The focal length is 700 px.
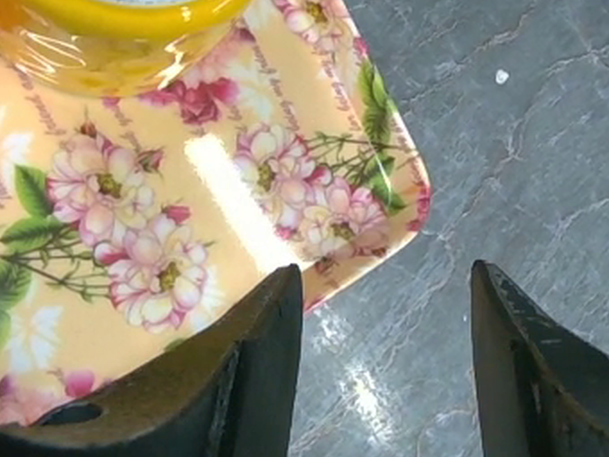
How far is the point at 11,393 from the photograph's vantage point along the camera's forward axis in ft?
0.804

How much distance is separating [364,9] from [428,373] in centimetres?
15.6

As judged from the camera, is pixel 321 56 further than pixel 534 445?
Yes

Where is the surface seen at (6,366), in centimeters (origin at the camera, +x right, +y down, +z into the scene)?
(-9.7, 4.5, 24.4)

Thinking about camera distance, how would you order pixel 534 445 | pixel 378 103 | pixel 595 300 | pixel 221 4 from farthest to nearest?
1. pixel 595 300
2. pixel 378 103
3. pixel 221 4
4. pixel 534 445

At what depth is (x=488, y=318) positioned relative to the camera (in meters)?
0.119

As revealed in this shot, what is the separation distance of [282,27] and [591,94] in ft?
0.520

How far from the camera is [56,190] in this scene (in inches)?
9.67

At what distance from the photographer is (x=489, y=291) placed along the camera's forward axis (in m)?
0.123

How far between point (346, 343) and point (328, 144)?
81 mm

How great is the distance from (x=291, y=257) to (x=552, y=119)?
0.469 feet

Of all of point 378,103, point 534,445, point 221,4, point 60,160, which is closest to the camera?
point 534,445

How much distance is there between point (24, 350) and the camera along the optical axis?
24.5cm

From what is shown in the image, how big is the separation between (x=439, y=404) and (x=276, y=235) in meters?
0.105

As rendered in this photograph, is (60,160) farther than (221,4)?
Yes

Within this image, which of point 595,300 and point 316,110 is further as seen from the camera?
point 595,300

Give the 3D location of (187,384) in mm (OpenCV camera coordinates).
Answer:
(-14, 19, 88)

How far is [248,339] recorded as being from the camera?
0.104m

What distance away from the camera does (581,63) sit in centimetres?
32.2

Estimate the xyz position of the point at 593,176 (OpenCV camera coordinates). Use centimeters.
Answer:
(14.1, -2.5, 32.7)

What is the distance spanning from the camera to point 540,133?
31.5cm

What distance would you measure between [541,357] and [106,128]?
194 millimetres

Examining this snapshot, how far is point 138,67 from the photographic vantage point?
0.204 m
